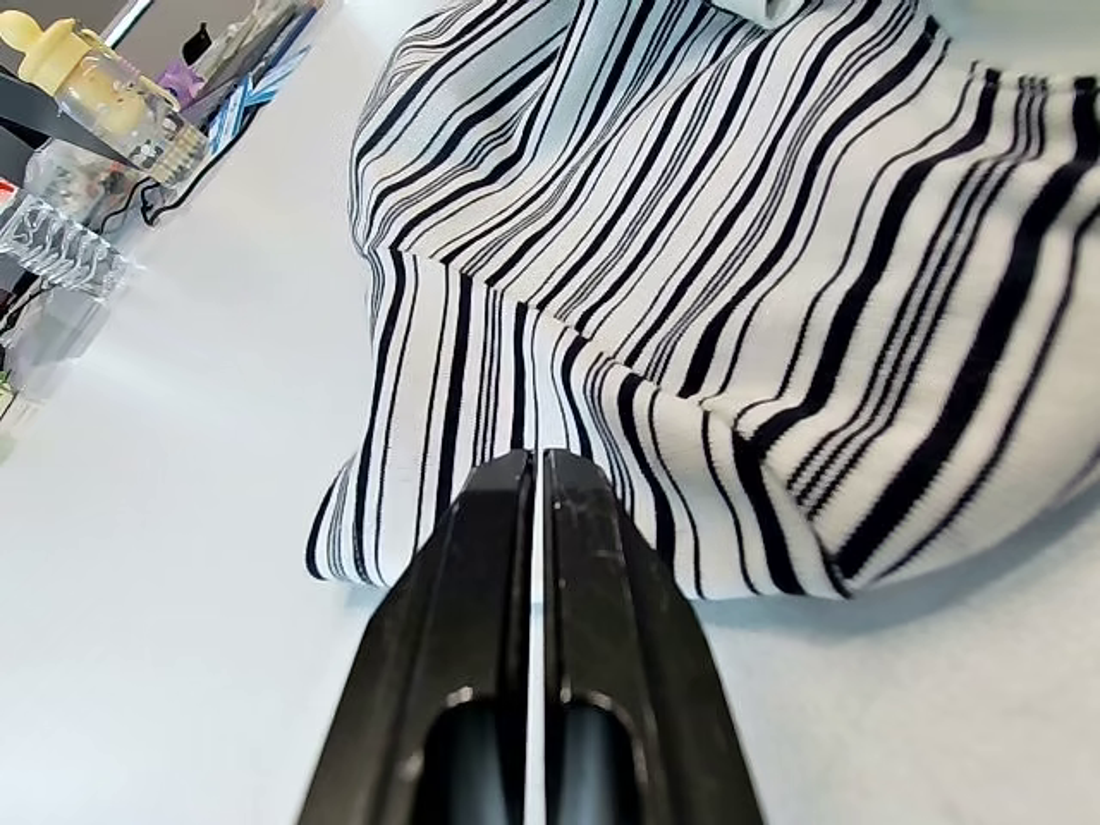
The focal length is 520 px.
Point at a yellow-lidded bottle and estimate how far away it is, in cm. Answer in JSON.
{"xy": [97, 86], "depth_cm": 57.3}
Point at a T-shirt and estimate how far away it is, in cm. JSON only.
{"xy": [765, 270], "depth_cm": 13.7}
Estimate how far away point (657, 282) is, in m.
0.159
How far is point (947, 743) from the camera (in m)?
0.083
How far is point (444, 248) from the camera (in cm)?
21.5
